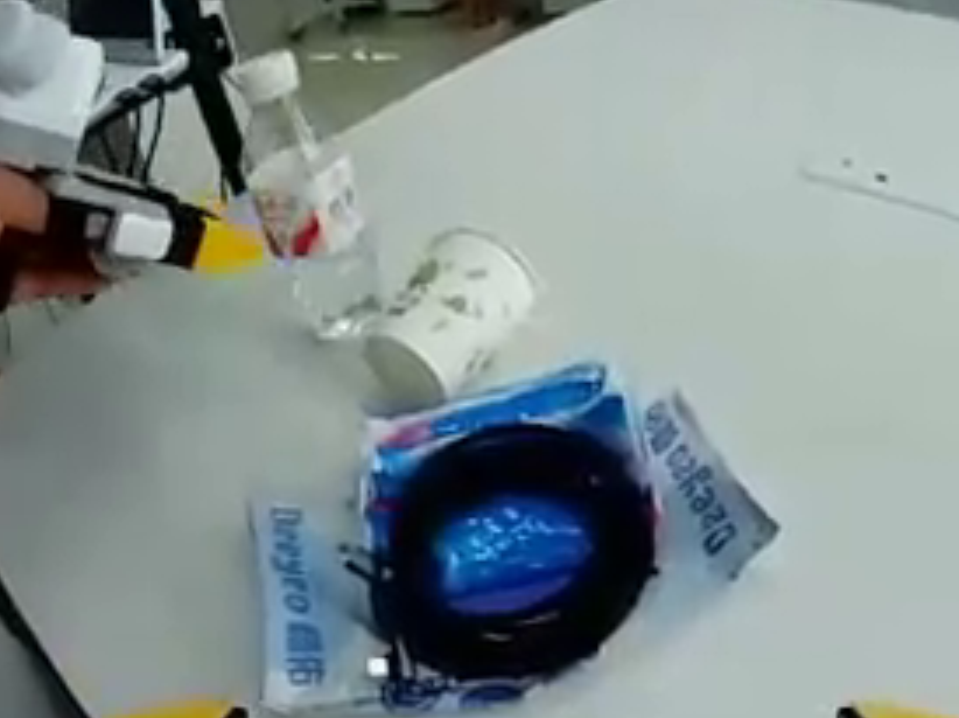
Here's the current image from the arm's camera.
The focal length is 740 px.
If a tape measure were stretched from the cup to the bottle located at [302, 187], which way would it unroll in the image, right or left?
Left.
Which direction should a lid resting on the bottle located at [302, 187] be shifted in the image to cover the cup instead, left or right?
Right.
